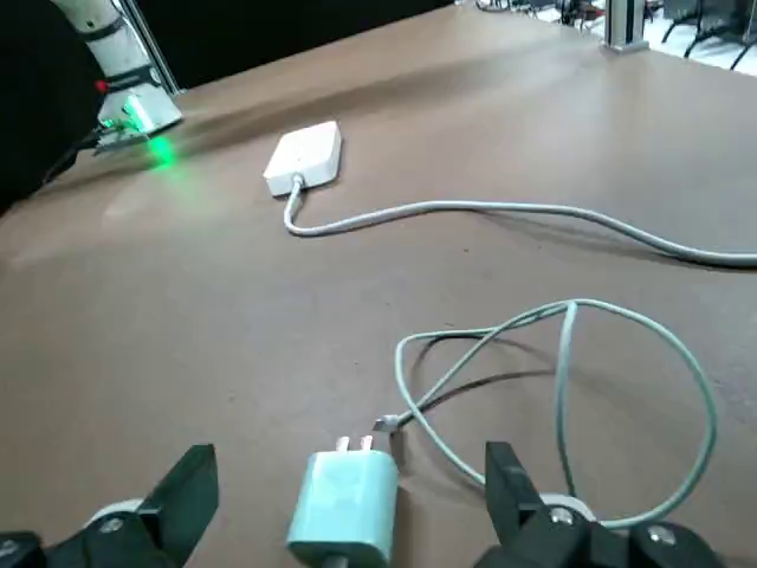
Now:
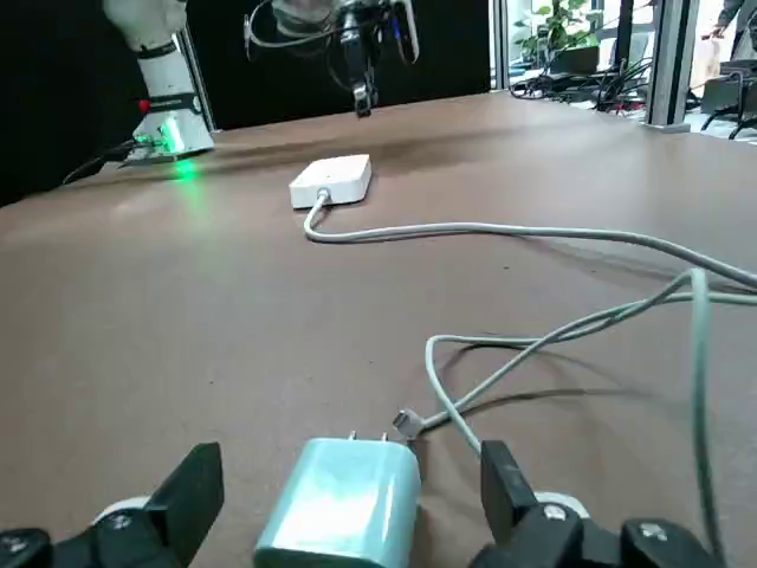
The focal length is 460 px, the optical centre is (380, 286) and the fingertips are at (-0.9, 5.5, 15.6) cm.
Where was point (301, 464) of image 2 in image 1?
[308, 474]
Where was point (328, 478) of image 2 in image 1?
[330, 485]
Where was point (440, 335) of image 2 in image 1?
[408, 336]
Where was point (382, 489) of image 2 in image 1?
[371, 491]
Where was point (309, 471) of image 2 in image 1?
[315, 480]
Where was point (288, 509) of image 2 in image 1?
[305, 511]
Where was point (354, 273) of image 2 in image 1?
[334, 271]
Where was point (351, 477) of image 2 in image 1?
[348, 483]
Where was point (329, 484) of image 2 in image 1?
[331, 490]
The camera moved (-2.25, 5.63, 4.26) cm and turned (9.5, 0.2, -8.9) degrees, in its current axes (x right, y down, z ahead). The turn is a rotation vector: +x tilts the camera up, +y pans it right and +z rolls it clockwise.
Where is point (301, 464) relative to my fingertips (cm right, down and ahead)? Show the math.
Same point in image 1: (308, 474)
Lens distortion: small
Without the rotation = (308, 474) rotated by (-9.5, -0.2, 8.9) degrees = (263, 555)
Parallax in y = 555 - 464 = 91 px
Pixels from centre = 555 - 286 = 269 px
Depth = (focal length · move down - pixels from centre · move ahead) / parallax = (460 · 5.63 - 269 · 4.26) / 91 = (2589.8 - 1145.94) / 91 = 1443.86 / 91 = 15.9 cm
Right of the camera = (x - centre x) · depth / focal length = (301 - 380) · 15.9 / 460 = -2.7 cm
Down from the camera = (y - centre y) · depth / focal length = (464 - 286) · 15.9 / 460 = 6.2 cm
Offset = (right, down, depth) - fingertips = (-2.7, 6.2, 15.9) - (-0.9, 5.5, 15.6) = (-1.8, 0.7, 0.3) cm
If I closed now, would that point be between the fingertips? yes
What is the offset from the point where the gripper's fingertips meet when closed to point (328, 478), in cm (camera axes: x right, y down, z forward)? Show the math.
Same point in image 1: (330, 485)
Lens distortion: small
Without the rotation = (330, 485) rotated by (-9.5, -0.2, 8.9) degrees = (285, 572)
Parallax in y = 572 - 478 = 94 px
Pixels from centre = 572 - 286 = 286 px
Depth = (focal length · move down - pixels from centre · move ahead) / parallax = (460 · 5.63 - 286 · 4.26) / 94 = (2589.8 - 1218.36) / 94 = 1371.44 / 94 = 14.6 cm
Right of the camera = (x - centre x) · depth / focal length = (328 - 380) · 14.6 / 460 = -1.7 cm
Down from the camera = (y - centre y) · depth / focal length = (478 - 286) · 14.6 / 460 = 6.1 cm
Offset = (right, down, depth) - fingertips = (-1.7, 6.1, 14.6) - (-0.9, 5.5, 15.6) = (-0.8, 0.6, -1.0) cm
If I closed now, would that point be between the fingertips? yes
